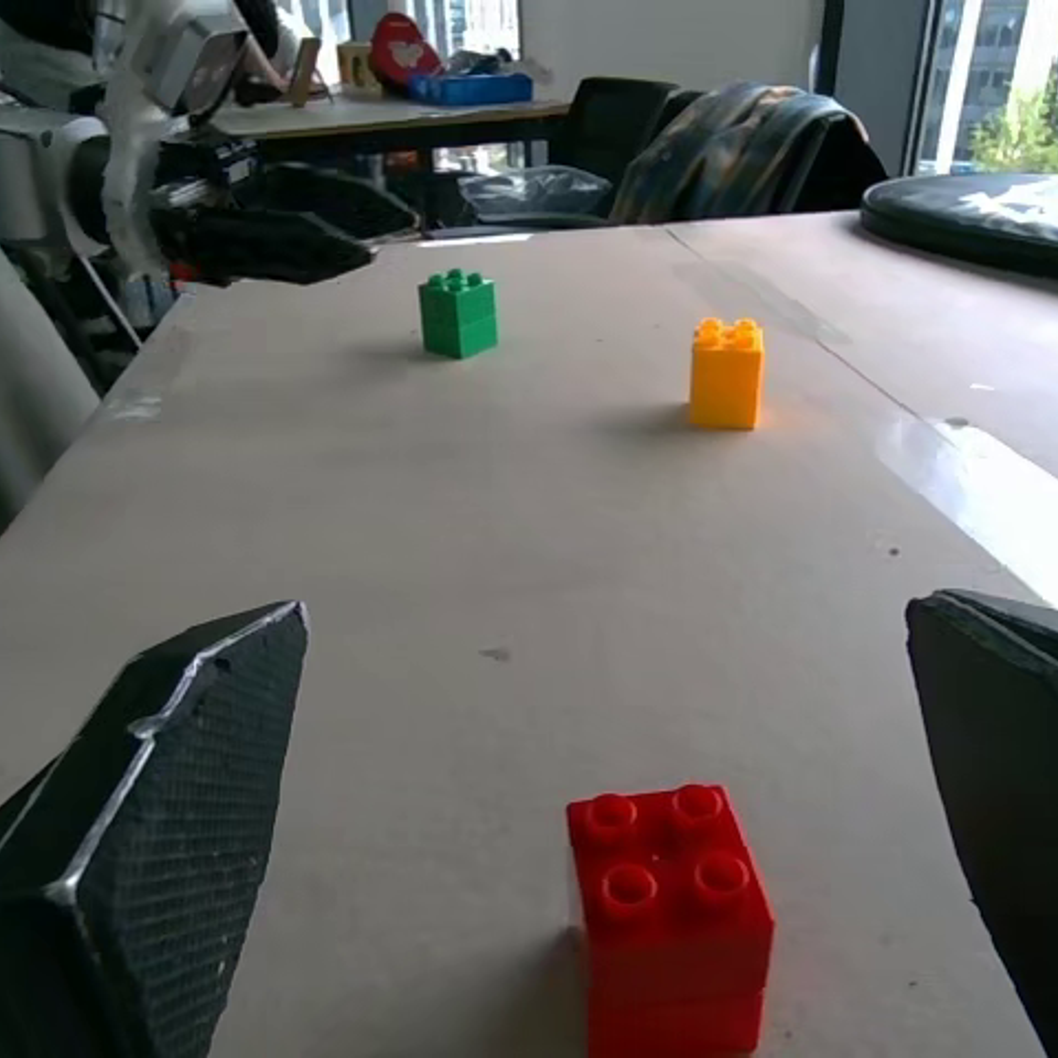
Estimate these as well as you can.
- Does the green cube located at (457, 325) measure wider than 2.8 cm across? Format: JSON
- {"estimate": true}
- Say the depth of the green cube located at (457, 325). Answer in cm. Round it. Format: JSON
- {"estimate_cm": 47}
